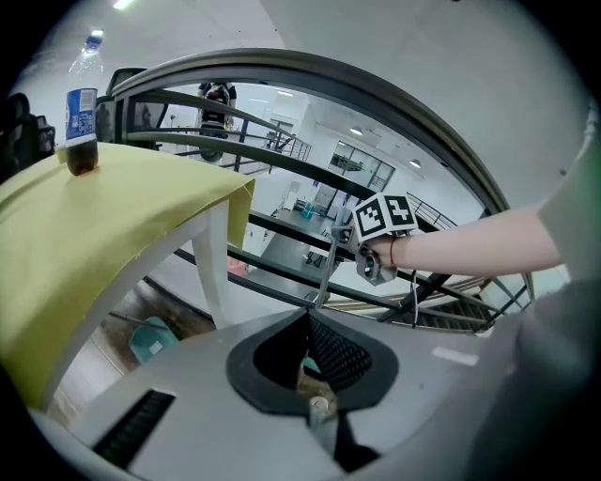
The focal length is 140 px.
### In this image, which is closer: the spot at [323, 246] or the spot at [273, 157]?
the spot at [273, 157]

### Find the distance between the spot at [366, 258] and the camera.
approx. 262 millimeters

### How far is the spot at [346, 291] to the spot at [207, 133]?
approx. 1614 millimeters

